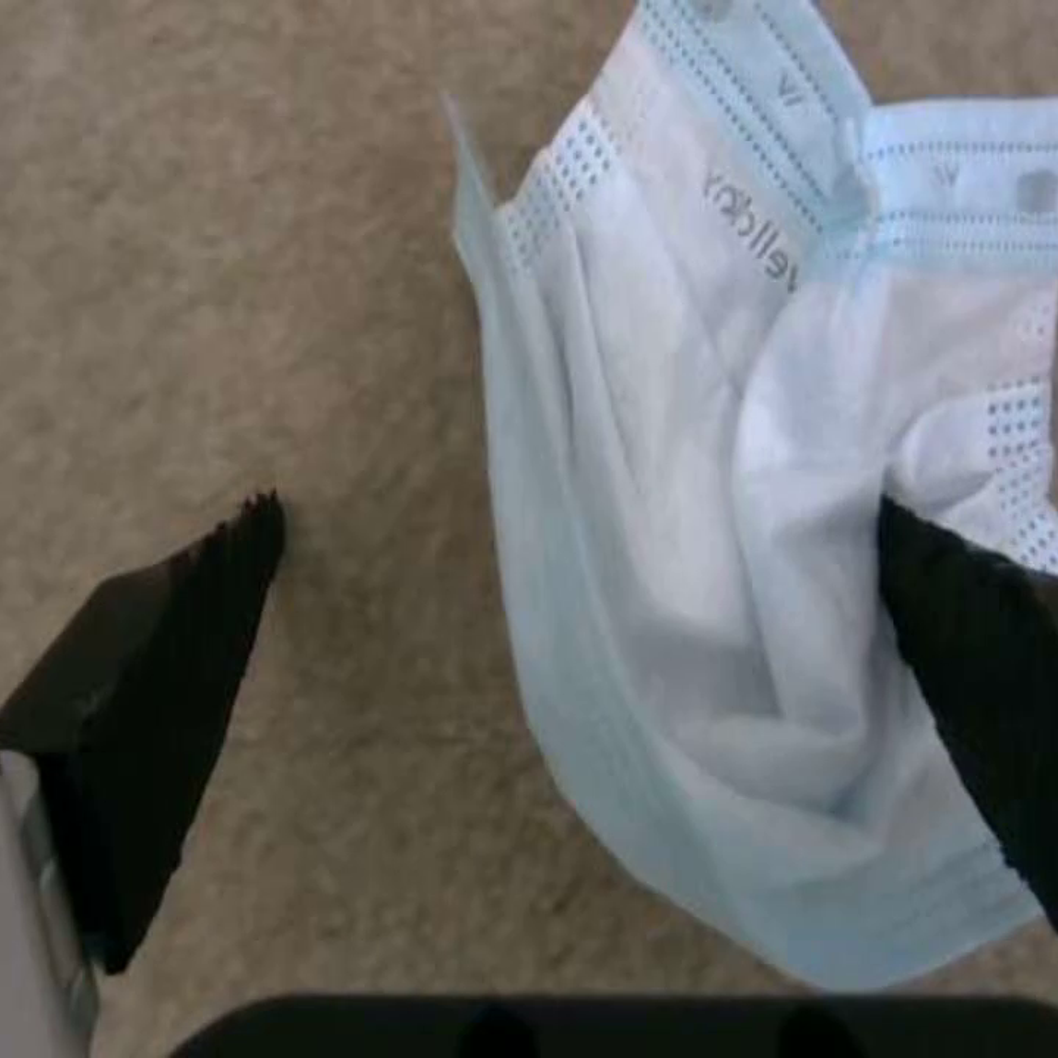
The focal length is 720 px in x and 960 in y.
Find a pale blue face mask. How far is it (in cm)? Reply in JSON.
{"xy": [742, 485], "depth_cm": 11.6}
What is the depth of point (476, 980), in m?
0.11
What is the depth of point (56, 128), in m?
0.12
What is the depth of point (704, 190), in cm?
12.2
